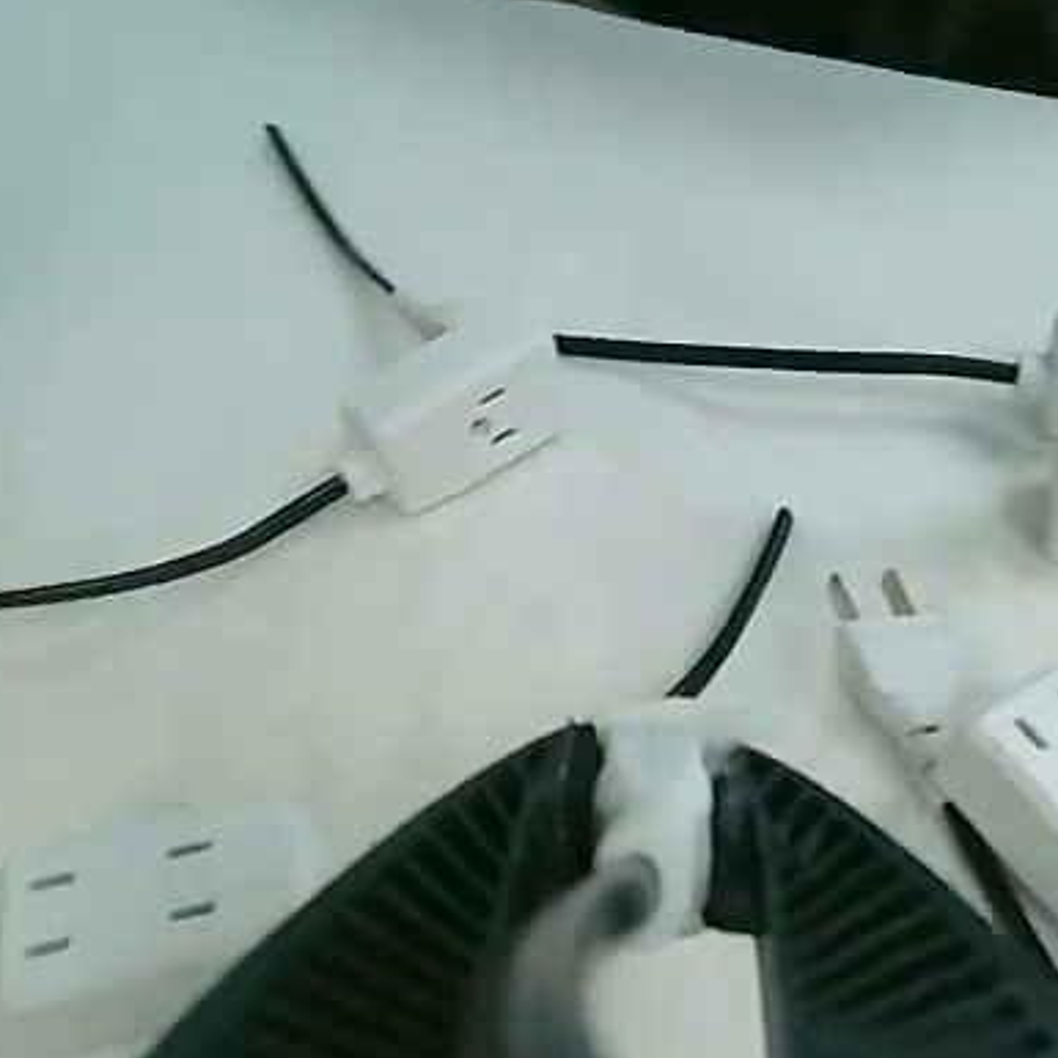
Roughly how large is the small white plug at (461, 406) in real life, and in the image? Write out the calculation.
Real size: about 5.4 cm
Edges: (344, 475), (553, 353)
Size in pixels = sqrt((553 - 344)^2 + (475 - 353)^2) = 242 px
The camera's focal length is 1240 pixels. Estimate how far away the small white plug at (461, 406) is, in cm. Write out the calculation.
Distance = focal length * real size / size in pixels = 1240 * 5.4 / 242 = 27.7 cm
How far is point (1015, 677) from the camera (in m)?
0.251
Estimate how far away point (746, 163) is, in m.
0.388
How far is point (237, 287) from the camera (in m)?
0.344
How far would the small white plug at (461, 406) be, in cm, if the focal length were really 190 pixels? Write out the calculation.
Distance = focal length * real size / size in pixels = 190 * 5.4 / 242 = 4.2 cm
